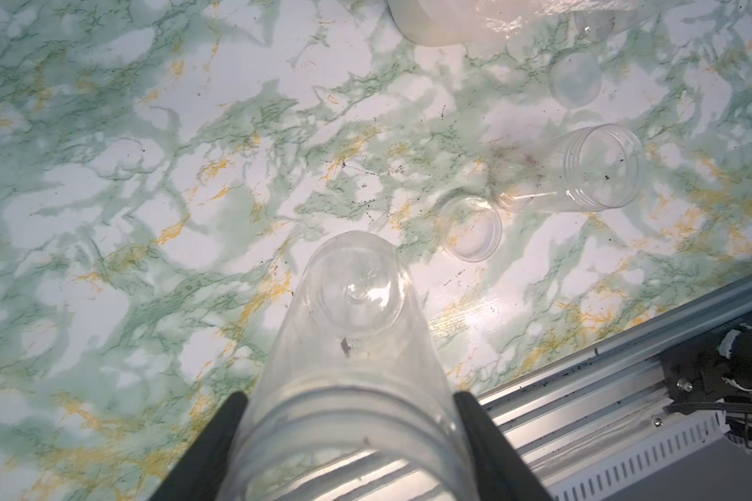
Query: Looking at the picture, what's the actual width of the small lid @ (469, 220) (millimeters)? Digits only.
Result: 71
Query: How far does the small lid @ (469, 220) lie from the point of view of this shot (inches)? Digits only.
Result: 15.0
